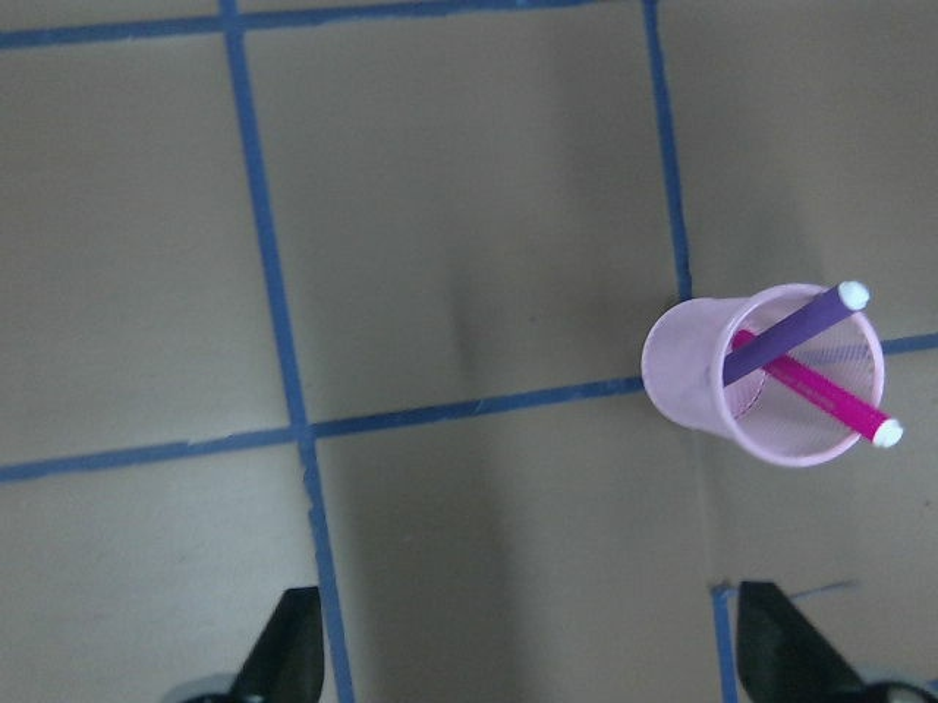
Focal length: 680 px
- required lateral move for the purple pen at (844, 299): Right
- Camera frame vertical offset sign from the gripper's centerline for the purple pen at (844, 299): Up
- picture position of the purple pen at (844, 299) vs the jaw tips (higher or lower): Higher
